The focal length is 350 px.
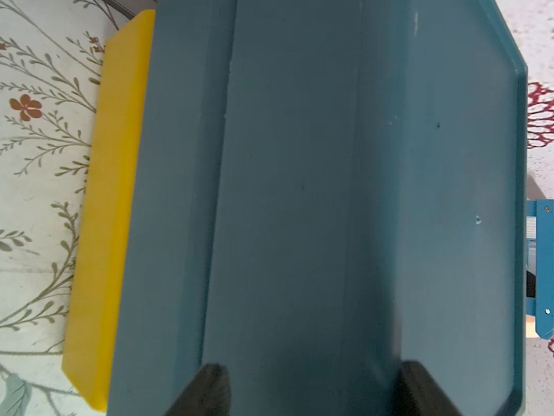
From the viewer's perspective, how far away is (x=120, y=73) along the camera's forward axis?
20.7cm

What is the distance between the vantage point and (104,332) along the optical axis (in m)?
0.19

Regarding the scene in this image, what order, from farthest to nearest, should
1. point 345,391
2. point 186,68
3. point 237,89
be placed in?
point 186,68, point 237,89, point 345,391

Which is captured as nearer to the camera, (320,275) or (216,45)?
(320,275)

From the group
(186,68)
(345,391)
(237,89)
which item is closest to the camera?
(345,391)

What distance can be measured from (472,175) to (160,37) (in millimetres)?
163

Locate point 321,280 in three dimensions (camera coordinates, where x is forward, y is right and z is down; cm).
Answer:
(9.0, 1.2, 1.7)

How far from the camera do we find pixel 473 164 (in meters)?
0.15

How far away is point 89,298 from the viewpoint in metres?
0.20

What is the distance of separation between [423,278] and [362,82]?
64 mm

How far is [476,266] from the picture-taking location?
0.507ft

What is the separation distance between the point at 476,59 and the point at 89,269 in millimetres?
225

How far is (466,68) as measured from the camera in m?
0.14

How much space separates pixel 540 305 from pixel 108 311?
51.8cm

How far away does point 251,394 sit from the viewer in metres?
0.11

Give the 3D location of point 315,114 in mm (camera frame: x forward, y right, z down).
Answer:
(100, 11, -26)

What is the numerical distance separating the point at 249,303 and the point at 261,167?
0.04m

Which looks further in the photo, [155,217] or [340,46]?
[155,217]

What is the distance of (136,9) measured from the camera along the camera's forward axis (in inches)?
10.41

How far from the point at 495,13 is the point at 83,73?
0.812 feet

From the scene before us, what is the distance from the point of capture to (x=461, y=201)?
141 mm

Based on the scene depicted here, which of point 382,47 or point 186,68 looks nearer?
point 382,47

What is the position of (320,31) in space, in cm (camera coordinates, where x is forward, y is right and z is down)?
(10.2, 1.3, -5.0)
